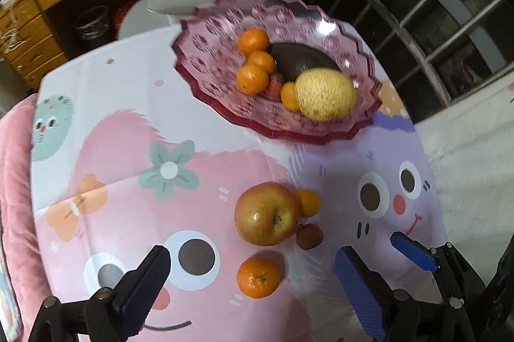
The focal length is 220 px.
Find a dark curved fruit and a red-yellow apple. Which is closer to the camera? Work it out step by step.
Dark curved fruit: at (293, 58), depth: about 24.5 cm
Red-yellow apple: at (266, 213), depth: about 19.0 cm
Depths: 19.0 < 24.5
Answer: red-yellow apple
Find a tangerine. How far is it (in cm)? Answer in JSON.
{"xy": [258, 277], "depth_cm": 20.0}
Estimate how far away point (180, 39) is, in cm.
20.2
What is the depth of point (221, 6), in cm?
23.0
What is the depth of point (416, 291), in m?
0.269
